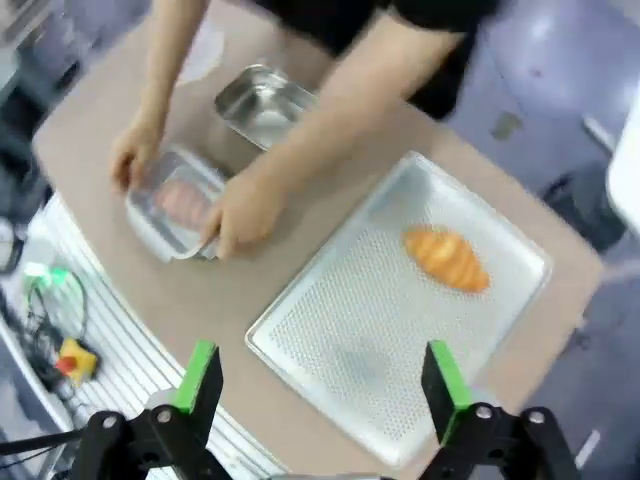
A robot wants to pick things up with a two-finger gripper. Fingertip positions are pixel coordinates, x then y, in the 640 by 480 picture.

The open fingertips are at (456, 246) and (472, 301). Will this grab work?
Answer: No

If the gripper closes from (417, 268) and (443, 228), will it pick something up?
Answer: Yes

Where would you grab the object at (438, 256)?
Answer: [[424, 277], [455, 229]]

